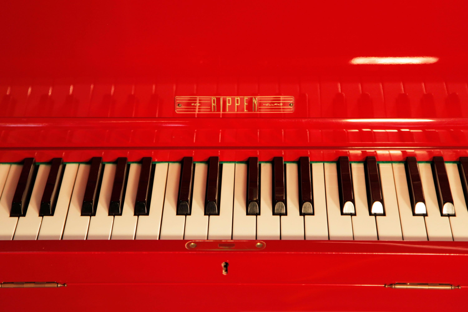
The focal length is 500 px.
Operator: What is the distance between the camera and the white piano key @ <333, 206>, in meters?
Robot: 0.513 meters
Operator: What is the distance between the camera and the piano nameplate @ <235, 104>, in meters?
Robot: 0.509 meters
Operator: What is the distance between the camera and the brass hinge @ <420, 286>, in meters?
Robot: 0.489 meters
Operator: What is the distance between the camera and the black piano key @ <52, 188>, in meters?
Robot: 0.521 meters
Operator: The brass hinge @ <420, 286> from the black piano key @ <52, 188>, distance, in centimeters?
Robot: 38.3 centimeters
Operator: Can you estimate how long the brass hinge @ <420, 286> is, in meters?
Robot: 0.073 meters
